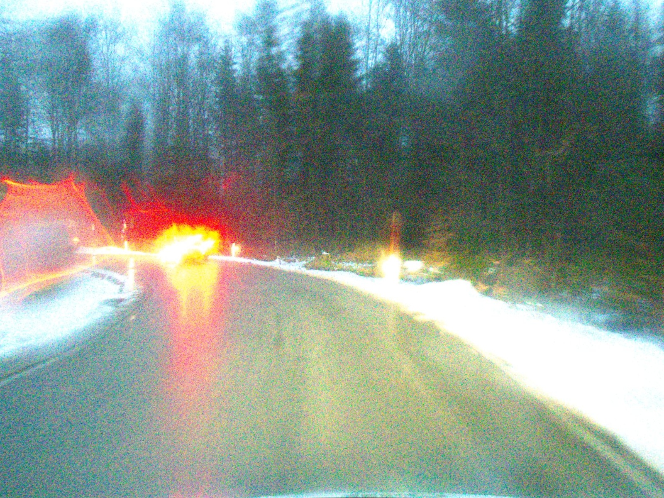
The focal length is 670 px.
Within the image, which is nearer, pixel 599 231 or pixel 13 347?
pixel 13 347

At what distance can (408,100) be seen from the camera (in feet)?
98.6

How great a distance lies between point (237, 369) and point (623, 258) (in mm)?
14332

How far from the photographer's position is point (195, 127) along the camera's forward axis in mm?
59650

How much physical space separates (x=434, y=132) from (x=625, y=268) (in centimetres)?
1404

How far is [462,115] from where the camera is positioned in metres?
28.2

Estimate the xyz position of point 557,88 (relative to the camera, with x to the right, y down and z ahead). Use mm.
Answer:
(6899, -4664, 20173)

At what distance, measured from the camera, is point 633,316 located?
18.9 metres

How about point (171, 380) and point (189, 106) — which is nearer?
point (171, 380)

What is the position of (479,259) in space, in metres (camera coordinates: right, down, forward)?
(6.12, 0.43, 27.62)

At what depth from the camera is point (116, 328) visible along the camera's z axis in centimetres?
1222

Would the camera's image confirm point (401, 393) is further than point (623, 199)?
No

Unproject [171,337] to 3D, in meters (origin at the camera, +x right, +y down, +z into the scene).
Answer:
(-2.54, 1.33, 10.72)

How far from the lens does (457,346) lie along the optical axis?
946 cm

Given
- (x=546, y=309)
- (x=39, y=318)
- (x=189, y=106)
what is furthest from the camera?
(x=189, y=106)

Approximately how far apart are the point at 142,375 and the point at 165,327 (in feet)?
14.5

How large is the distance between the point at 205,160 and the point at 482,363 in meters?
72.0

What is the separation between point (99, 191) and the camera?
80.6 m

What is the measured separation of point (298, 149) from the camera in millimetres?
53602

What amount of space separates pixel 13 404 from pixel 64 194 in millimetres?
65048

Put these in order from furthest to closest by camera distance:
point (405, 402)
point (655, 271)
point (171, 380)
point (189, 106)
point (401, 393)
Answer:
point (189, 106), point (655, 271), point (171, 380), point (401, 393), point (405, 402)

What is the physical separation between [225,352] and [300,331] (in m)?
2.26

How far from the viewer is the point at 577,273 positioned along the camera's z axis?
64.4 feet
